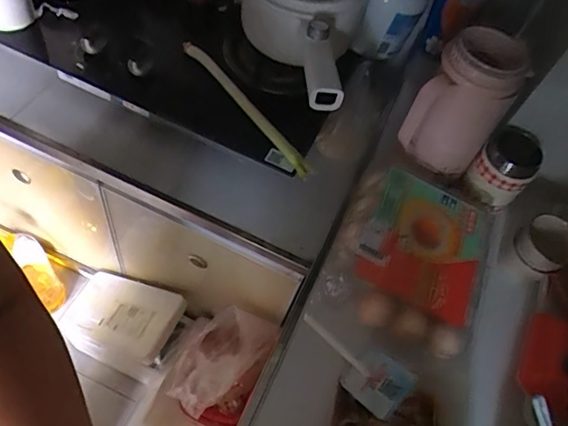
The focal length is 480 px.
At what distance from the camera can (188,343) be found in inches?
38.44

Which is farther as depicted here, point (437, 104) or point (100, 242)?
point (100, 242)

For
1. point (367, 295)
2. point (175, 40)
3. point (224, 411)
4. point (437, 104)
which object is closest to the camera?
point (367, 295)

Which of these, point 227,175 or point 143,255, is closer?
point 227,175

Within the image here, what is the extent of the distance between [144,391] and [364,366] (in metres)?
0.82

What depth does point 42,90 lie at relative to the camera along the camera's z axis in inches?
34.35

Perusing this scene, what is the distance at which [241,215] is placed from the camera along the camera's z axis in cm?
85.4

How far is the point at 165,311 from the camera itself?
3.559 ft

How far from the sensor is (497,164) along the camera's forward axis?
2.262 feet

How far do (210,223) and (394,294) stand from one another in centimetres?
34.5

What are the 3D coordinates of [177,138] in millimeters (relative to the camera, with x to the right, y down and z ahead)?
(-182, -127, 825)

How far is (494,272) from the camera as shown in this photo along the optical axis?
0.66 metres

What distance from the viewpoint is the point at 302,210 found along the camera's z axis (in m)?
0.79

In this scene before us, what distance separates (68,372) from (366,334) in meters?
0.37

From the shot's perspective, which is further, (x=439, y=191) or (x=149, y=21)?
(x=149, y=21)

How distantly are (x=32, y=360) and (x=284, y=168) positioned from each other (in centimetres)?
49.6

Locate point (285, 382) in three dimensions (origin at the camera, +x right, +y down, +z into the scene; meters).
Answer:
(0.001, 0.190, 0.544)

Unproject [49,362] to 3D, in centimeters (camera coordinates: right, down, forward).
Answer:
(-15.8, 10.1, 32.6)

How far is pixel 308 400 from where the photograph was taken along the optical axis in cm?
53.1

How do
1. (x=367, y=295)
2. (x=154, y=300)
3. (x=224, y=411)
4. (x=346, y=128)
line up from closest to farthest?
(x=367, y=295) → (x=346, y=128) → (x=224, y=411) → (x=154, y=300)

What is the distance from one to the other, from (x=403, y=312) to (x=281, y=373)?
0.531 ft

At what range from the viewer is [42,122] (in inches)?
35.47

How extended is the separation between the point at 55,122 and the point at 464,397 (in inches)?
31.75
